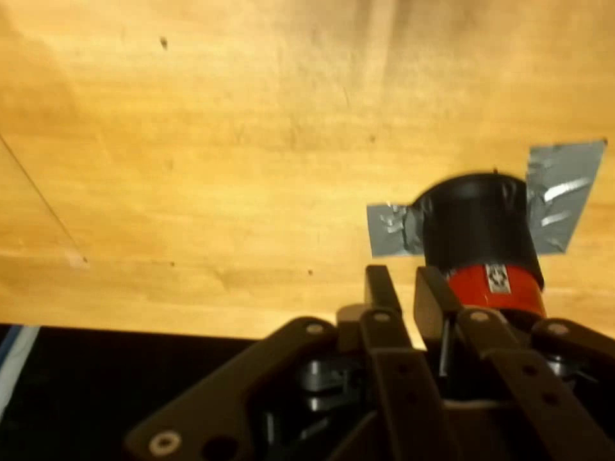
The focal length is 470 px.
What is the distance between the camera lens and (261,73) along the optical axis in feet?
0.937

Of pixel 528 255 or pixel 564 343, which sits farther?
pixel 528 255

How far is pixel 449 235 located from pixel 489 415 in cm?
25.2

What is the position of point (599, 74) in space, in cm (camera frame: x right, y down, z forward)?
(16.8, -9.0, 26.8)

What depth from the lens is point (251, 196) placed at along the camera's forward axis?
1.230 feet

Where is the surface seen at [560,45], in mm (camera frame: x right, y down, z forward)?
(139, -102, 256)

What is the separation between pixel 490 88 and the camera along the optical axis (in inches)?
11.04

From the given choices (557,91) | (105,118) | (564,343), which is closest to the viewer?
(564,343)

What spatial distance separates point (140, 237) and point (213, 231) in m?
0.071

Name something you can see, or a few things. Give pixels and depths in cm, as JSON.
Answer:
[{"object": "cup", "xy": [482, 231], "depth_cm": 32.8}]

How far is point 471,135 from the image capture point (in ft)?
1.015

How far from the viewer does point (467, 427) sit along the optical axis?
0.290 feet

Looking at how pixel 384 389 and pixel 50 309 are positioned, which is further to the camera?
pixel 50 309

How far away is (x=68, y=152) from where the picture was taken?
0.352 m

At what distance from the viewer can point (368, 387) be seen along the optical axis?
92 millimetres

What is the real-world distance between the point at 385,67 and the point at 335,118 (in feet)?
0.159

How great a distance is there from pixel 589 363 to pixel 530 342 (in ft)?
0.048

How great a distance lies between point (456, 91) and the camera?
0.284 meters
